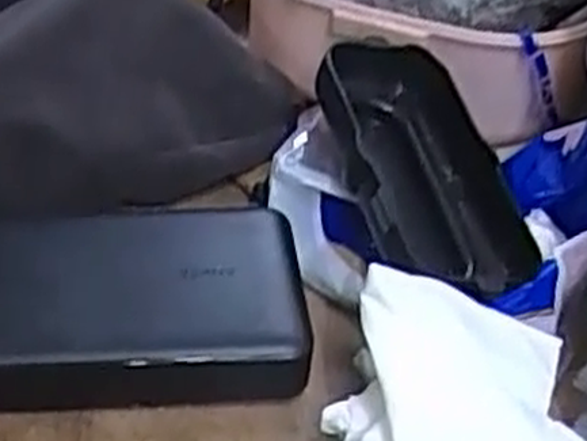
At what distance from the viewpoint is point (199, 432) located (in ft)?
1.10

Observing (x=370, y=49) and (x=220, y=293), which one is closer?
(x=220, y=293)

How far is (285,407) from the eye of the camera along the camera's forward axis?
1.138ft

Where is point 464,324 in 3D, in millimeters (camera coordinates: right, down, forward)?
(50, 31, 331)

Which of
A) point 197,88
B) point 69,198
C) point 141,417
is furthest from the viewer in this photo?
point 197,88

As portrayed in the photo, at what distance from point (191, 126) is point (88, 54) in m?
0.05

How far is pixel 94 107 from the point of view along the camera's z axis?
0.39 metres

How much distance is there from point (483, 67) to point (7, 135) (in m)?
0.18

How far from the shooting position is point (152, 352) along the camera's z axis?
0.33 meters

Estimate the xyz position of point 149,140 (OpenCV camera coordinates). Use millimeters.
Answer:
(-53, -30, 400)

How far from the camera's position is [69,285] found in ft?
1.13

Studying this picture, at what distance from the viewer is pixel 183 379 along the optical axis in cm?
33.6

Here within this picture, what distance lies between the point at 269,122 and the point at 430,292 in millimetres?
126

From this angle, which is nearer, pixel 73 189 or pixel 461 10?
pixel 73 189

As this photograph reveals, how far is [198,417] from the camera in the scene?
1.116ft

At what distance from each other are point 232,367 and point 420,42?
154 mm

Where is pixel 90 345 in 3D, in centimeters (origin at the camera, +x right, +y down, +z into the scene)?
(-6.3, 3.9, 32.9)

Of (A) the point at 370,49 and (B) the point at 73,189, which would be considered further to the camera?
(A) the point at 370,49

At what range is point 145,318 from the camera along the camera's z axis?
0.34 m

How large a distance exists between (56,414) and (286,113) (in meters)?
0.16

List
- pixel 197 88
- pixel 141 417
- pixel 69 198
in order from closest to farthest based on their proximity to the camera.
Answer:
pixel 141 417, pixel 69 198, pixel 197 88

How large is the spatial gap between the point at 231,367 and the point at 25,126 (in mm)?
117

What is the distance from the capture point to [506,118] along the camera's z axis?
437 millimetres
